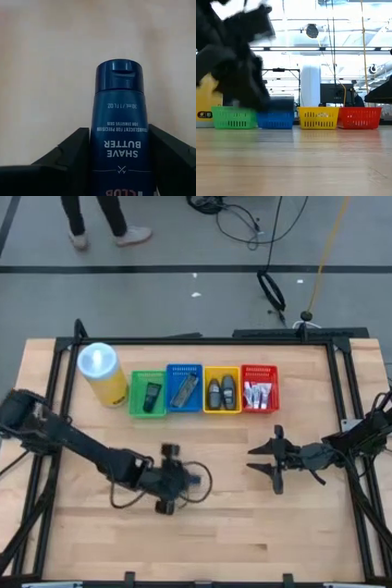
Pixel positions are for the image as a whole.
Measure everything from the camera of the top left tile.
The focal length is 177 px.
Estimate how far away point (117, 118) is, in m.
0.088
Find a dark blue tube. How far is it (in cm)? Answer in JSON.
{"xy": [117, 135], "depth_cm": 8.5}
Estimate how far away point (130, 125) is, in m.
0.088
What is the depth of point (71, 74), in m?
0.154
